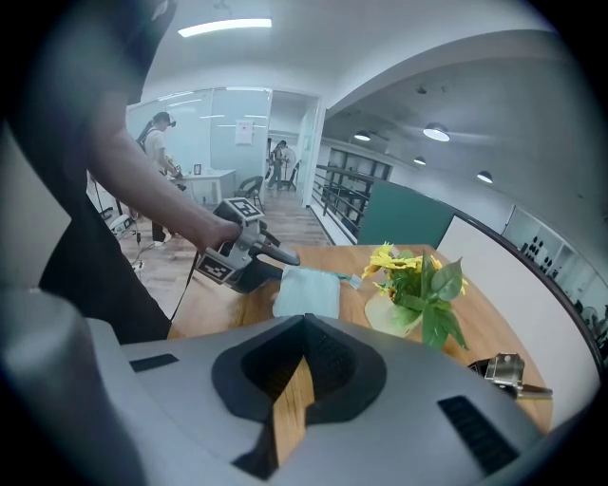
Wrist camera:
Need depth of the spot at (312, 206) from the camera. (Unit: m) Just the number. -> 3.16
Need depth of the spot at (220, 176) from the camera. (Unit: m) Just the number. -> 1.54
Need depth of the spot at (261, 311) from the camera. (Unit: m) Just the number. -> 0.25
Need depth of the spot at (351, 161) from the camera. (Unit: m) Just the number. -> 4.13
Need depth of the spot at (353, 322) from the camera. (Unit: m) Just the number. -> 0.26
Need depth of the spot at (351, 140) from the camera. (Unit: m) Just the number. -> 3.64
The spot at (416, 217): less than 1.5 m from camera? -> Yes.
